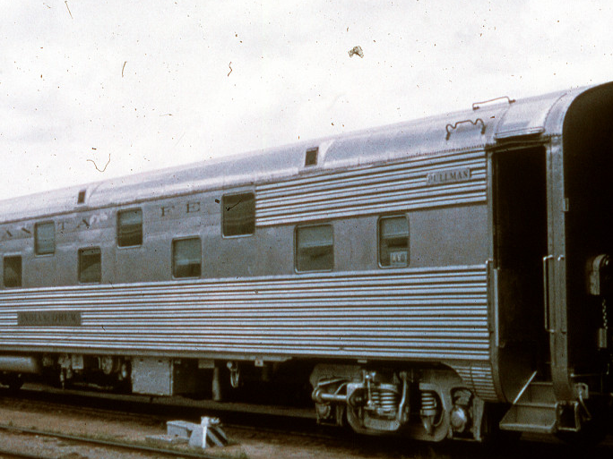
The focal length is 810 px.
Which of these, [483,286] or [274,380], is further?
[274,380]

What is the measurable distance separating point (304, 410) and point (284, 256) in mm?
5592

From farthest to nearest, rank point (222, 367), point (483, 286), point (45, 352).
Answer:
point (45, 352) → point (222, 367) → point (483, 286)

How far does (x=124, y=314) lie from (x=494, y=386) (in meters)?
6.64

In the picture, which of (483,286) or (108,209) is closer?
(483,286)

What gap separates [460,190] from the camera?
29.4 feet

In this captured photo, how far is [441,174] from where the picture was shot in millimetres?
9124

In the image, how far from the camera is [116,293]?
13.0m

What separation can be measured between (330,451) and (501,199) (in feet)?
13.2

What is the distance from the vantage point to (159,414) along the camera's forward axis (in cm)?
1409

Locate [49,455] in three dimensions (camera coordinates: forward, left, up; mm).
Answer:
(10315, 3372, -2982)

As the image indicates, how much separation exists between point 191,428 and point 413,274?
4.21 m

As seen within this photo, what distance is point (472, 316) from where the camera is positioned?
8.73 m

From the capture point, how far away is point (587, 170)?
8627 millimetres

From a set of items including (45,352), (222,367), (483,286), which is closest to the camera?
(483,286)

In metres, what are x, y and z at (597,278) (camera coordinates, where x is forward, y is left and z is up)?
(8.29, -2.91, -0.50)

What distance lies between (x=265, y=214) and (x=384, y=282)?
2201 millimetres

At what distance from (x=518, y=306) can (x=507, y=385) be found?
2.87ft

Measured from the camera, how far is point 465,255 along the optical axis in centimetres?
885

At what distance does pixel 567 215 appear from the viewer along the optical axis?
8.29 m

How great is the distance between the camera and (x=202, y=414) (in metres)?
14.2

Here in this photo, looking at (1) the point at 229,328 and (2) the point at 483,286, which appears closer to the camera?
(2) the point at 483,286

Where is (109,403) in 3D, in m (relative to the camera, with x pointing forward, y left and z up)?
(16.22, 4.03, -3.59)
